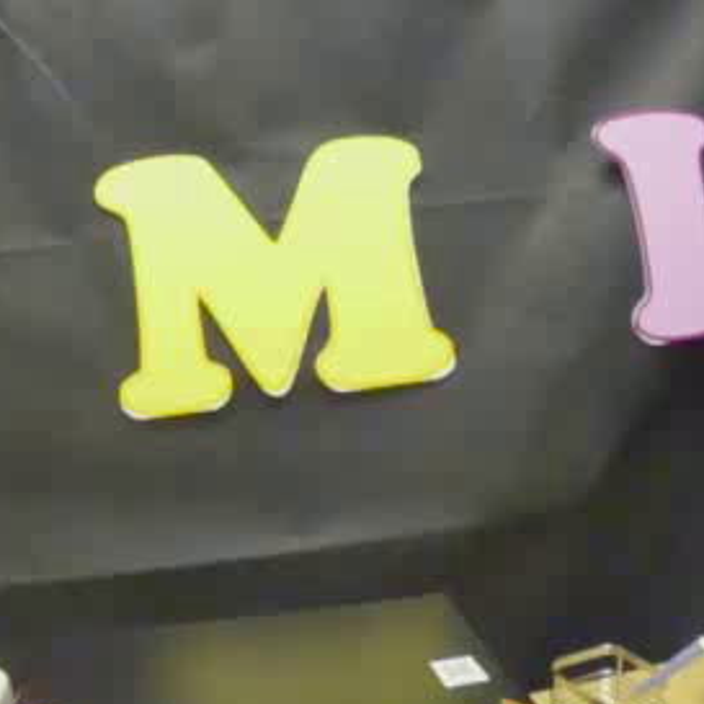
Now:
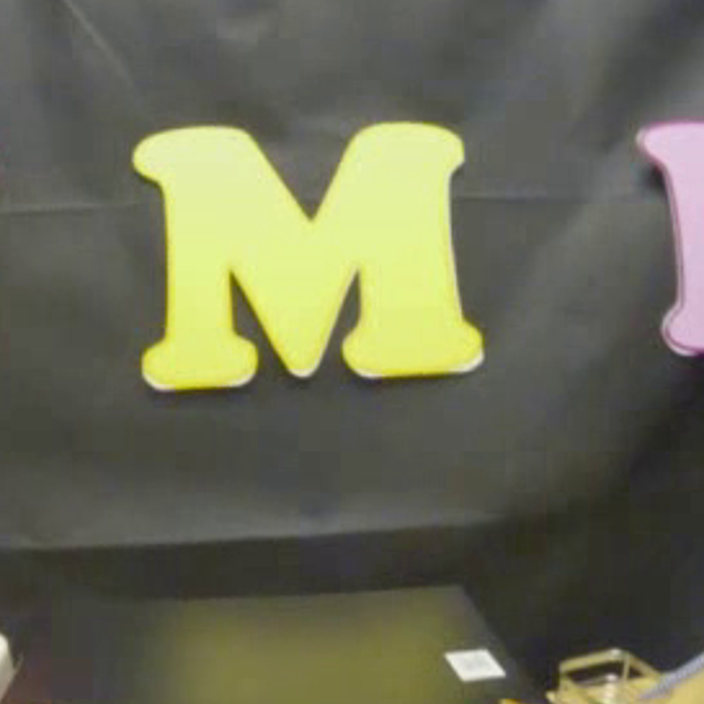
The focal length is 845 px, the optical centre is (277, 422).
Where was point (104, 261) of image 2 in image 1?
[74, 296]
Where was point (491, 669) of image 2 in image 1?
[475, 674]
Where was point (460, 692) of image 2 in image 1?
[449, 698]
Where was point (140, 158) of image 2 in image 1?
[102, 191]
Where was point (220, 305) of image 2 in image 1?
[191, 332]
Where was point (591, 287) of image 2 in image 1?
[558, 285]
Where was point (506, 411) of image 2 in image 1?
[483, 414]
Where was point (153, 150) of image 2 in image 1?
[114, 183]
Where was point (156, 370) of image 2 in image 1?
[133, 400]
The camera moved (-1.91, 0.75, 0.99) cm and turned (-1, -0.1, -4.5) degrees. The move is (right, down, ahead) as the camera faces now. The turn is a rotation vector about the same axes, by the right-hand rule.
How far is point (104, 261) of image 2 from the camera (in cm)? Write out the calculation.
Same point in image 1: (74, 296)
Lens distortion: too large to triangulate
Depth by eye ≈ 82.8 cm
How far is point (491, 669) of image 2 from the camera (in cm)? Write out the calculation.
Same point in image 1: (475, 674)
Lens distortion: too large to triangulate
Depth by eye ≈ 48.3 cm
